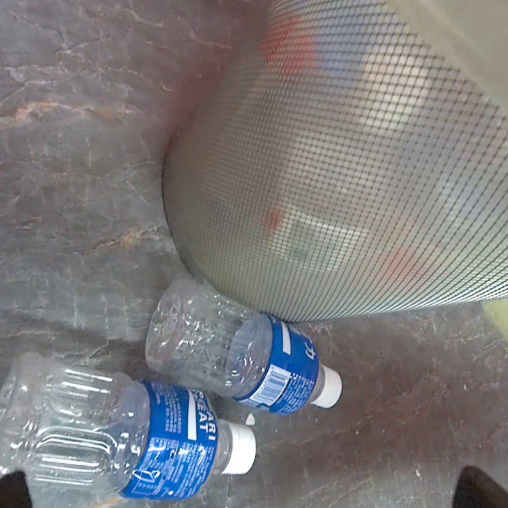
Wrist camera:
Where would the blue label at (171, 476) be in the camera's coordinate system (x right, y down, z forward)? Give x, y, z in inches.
[-1.6, 4.9, 9.8]

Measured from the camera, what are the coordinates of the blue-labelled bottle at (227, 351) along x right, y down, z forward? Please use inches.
[-0.4, 2.6, 11.5]

